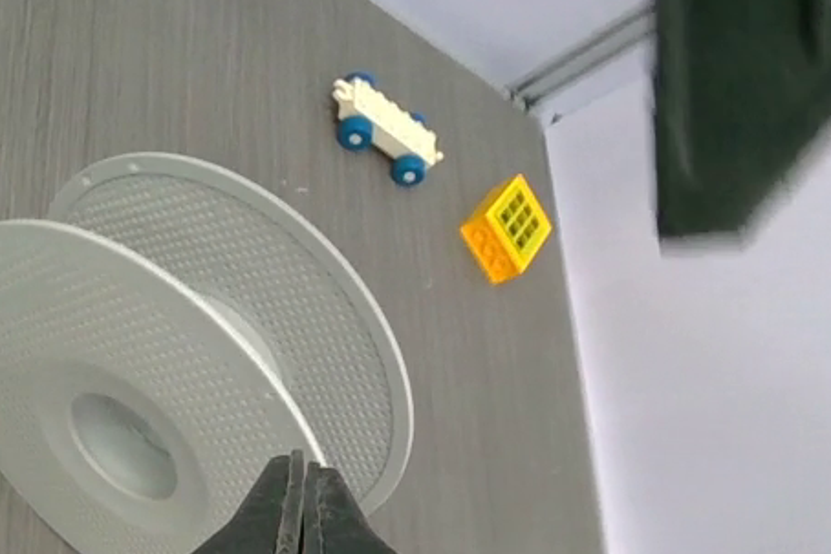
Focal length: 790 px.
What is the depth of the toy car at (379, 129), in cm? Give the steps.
Physical span: about 10.4 cm
Edges: (333, 92), (429, 168)
Span in pixels = sqrt((429 - 333)^2 + (168 - 92)^2) = 122 px
Distance = focal length * physical span / span in pixels = 790 * 10.4 / 122 = 67.3 cm
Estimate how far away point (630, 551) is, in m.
0.758
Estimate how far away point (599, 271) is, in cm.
84.7
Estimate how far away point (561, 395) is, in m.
0.769
